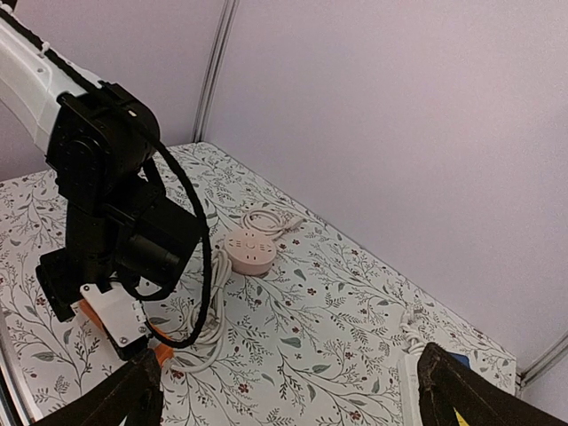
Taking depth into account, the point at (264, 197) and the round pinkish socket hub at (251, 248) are 24.8 cm apart.
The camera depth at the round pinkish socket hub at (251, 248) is 55.0 cm.
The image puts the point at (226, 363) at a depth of 37.4 cm.
